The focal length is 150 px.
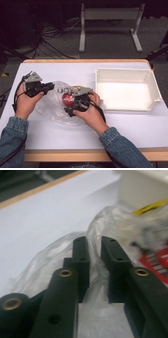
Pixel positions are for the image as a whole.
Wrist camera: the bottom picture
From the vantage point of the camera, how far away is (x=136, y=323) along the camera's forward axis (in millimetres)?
65

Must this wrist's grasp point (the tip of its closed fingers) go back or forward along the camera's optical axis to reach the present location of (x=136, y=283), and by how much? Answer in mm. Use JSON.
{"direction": "back", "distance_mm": 44}

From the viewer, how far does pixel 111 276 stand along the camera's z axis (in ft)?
0.28

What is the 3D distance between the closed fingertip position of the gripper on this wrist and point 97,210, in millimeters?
221

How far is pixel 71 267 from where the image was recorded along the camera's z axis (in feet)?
0.27

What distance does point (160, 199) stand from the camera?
0.816ft

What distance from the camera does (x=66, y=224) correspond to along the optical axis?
10.99 inches

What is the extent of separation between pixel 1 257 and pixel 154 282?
224 mm

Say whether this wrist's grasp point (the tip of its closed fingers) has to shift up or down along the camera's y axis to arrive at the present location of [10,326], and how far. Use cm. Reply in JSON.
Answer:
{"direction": "down", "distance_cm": 2.2}

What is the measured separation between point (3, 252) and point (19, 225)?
64mm

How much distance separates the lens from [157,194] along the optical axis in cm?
24.7

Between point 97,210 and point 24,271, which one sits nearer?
point 24,271

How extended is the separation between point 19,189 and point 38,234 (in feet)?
5.52

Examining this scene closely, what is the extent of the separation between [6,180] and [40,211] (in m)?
1.85

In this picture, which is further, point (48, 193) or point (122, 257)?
point (48, 193)

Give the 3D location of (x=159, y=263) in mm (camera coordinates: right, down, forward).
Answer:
(70, 9, 141)

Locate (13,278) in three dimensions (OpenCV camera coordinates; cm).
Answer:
(-9.6, 3.3, 20.7)

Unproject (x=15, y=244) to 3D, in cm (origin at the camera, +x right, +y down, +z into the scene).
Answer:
(-11.1, -1.5, 24.6)

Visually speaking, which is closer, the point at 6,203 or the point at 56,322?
the point at 56,322

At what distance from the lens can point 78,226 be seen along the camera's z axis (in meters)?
0.28

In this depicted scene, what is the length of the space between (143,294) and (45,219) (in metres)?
0.26

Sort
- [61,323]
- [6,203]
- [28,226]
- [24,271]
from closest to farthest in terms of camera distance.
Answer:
[61,323] → [24,271] → [28,226] → [6,203]

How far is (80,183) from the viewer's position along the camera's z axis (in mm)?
380

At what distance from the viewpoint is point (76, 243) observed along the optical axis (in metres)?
0.10

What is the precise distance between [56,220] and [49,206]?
4.9cm

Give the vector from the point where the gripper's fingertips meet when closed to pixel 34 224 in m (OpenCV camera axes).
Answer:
(-0.100, -0.055, 0.166)

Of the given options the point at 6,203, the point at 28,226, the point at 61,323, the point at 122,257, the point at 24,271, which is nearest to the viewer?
the point at 61,323
